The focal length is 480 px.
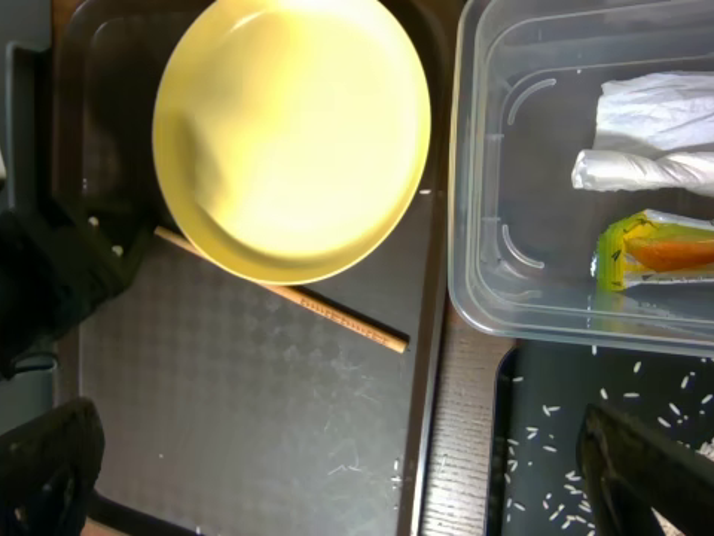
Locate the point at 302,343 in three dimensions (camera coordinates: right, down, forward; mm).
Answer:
(-37, 50, 322)

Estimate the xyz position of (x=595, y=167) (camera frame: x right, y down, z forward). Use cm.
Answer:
(11.3, -4.8, 23.4)

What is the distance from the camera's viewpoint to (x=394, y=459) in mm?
309

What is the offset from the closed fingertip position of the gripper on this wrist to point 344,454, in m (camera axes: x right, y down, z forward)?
(-0.004, 0.089, 0.225)

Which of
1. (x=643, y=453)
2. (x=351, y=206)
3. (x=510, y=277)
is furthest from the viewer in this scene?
(x=351, y=206)

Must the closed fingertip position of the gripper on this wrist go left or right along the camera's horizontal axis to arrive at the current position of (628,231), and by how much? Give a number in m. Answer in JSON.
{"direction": "right", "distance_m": 0.136}

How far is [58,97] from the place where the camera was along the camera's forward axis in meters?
0.36

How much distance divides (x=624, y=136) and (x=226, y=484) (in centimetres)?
33.8

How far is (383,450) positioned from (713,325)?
0.632 ft

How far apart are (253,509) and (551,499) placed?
0.20 metres

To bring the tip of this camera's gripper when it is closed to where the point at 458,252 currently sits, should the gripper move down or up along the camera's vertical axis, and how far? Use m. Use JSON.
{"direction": "up", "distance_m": 0.041}

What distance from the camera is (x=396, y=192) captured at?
0.29 m

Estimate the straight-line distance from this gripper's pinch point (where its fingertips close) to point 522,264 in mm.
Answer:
204

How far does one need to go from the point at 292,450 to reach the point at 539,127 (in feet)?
0.84

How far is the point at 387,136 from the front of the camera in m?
0.29

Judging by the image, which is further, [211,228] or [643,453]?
[211,228]

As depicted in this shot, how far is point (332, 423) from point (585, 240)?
19.1 centimetres

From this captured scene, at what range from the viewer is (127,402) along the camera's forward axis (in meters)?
0.37

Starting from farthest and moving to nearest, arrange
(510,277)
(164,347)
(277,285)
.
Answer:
(164,347) > (277,285) > (510,277)

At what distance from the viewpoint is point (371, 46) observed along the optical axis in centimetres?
28.2

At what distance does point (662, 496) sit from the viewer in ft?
0.23

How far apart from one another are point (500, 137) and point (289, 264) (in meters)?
0.15

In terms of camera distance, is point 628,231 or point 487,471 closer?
point 628,231

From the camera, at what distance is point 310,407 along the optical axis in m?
0.33

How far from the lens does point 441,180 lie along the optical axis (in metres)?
0.28

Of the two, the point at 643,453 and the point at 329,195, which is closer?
the point at 643,453

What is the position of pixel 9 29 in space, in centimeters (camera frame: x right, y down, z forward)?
(-25.0, -17.2, 33.2)
